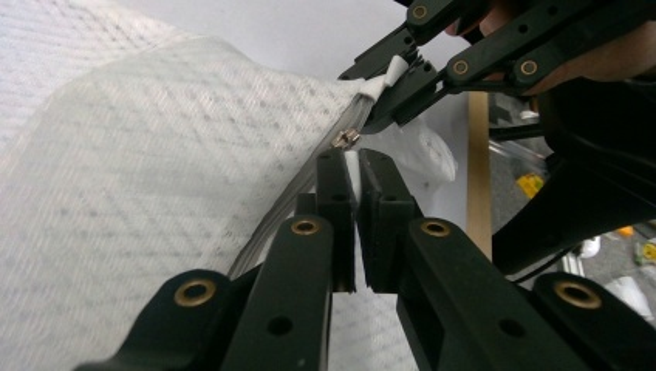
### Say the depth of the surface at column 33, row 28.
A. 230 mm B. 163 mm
B. 163 mm

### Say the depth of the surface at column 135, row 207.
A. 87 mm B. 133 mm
B. 133 mm

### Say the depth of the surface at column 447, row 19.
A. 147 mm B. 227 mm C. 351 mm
A. 147 mm

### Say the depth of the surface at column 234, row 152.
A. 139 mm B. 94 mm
A. 139 mm

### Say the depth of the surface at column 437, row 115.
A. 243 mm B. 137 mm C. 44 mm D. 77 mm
A. 243 mm

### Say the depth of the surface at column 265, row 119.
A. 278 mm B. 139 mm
B. 139 mm

